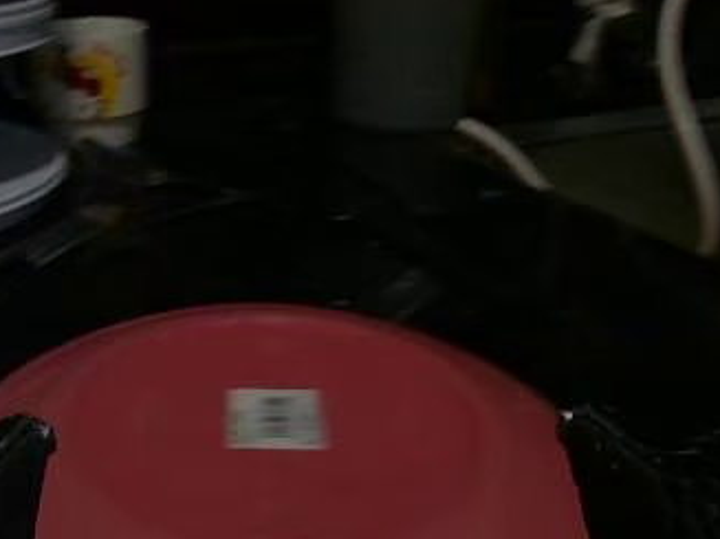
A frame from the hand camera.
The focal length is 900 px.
<question>Now find how far the plate near column 293, row 520 is from point column 133, row 537.</question>
<answer>4.5 cm</answer>
<question>Compute the depth of point column 142, row 27 in camera coordinates.</question>
<answer>63.7 cm</answer>
<question>Depth estimate for point column 133, row 537, please.</question>
<answer>24.0 cm</answer>
<question>how far apart point column 142, row 27 and point column 531, row 537</question>
<answer>49.8 cm</answer>
